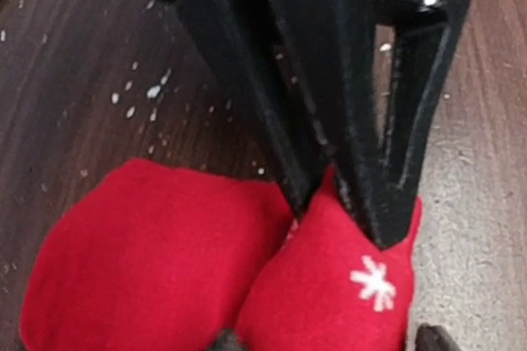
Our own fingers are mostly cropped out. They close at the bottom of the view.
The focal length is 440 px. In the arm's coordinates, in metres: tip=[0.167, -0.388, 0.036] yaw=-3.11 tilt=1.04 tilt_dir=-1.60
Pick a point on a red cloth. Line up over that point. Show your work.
Red cloth: at (148, 268)
Where the gripper would land: (330, 346)
Error right in the picture: about -0.050 m
Error up in the picture: about 0.020 m
Picture right, in the arm's axes = (cos(yaw), sin(yaw)) = (cos(-3.11), sin(-3.11)) = (-1.000, -0.032)
Picture up, in the arm's axes = (-sin(yaw), cos(yaw)) = (0.032, -1.000)
Move = error right * picture right + error up * picture up = -0.050 * (-1.000, -0.032) + 0.020 * (0.032, -1.000) = (0.051, -0.018) m
Target = tip + move = (0.167, -0.388) + (0.051, -0.018) = (0.218, -0.406) m
Length of the move = sqrt(0.051^2 + (-0.018)^2) = 0.054 m
Lined up already (within 0.02 m)? 0.054 >= 0.02, so no
